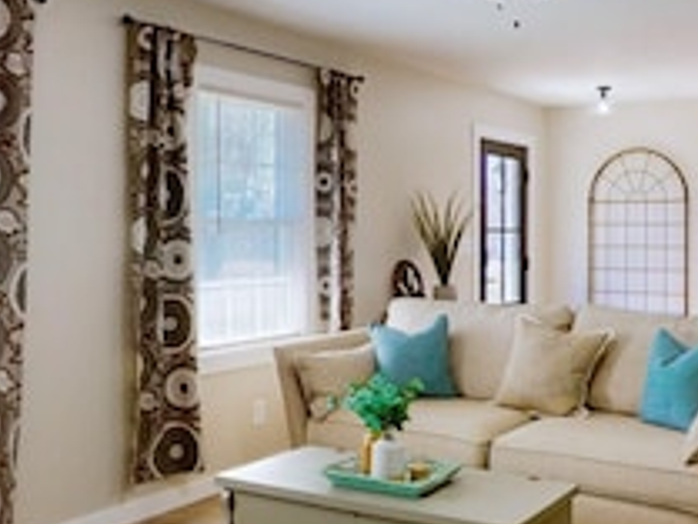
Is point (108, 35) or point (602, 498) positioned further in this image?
point (108, 35)

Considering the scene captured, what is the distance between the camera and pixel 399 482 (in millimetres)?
3011

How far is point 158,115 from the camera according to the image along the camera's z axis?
4.33 m

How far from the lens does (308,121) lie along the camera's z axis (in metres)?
5.34

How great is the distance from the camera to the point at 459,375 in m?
4.65

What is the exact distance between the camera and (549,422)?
405 cm

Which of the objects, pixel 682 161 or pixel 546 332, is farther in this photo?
pixel 682 161

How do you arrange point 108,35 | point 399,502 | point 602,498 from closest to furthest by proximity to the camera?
1. point 399,502
2. point 602,498
3. point 108,35

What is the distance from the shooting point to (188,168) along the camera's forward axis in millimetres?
4492

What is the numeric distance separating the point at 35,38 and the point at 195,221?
3.68ft

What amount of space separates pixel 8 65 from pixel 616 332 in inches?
110

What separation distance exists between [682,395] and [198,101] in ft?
8.81

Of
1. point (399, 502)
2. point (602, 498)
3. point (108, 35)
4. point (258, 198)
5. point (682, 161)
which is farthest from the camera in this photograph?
point (682, 161)

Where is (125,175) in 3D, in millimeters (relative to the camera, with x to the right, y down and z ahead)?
(-953, -389, 4309)

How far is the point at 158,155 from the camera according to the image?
14.2ft

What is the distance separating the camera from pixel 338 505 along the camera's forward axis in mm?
3014

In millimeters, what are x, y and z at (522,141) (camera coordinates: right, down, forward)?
(1479, -1010, 7674)

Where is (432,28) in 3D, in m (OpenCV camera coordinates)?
(0.48, -1.28, 5.05)

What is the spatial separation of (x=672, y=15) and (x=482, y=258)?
296 centimetres

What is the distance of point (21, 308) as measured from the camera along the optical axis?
3838 millimetres

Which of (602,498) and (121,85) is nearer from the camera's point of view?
(602,498)

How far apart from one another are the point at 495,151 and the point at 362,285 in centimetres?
214

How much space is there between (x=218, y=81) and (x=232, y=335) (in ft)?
4.24
